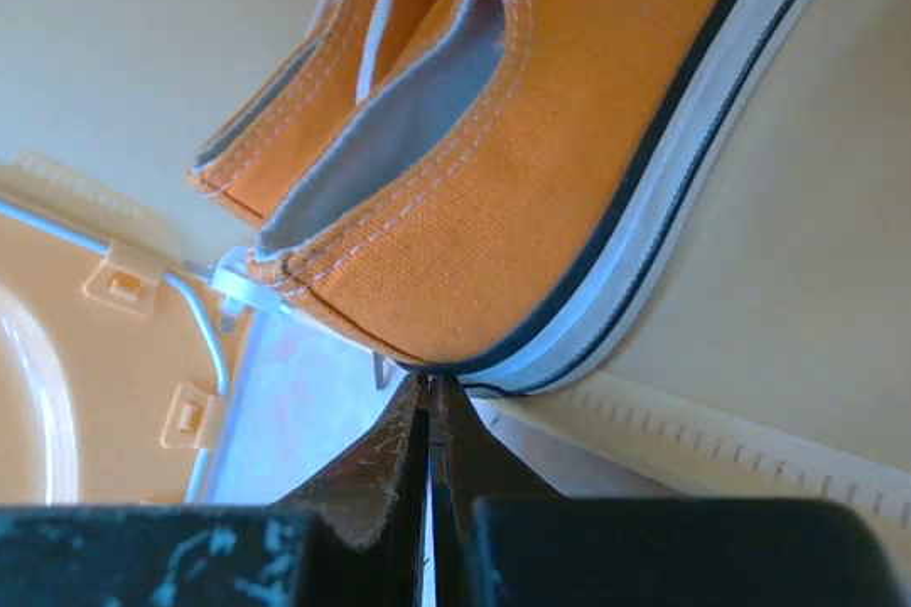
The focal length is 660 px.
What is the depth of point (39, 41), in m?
0.30
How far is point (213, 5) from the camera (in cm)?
33.1
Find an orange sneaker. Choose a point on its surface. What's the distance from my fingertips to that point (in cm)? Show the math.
Where the fingertips would meet: at (433, 395), depth ≈ 14.9 cm
Orange sneaker: at (481, 228), depth ≈ 12.9 cm
Forward = object depth − fingertip depth = 12.9 − 14.9 = -2.0 cm
Right of the fingertips ≈ 1.0 cm
Down from the fingertips ≈ -3.5 cm
Straight-line distance = √(forward² + right² + down²) = √((-2.0)² + 1.0² + (-3.5)²) = 4.2 cm
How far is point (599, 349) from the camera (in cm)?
14.8
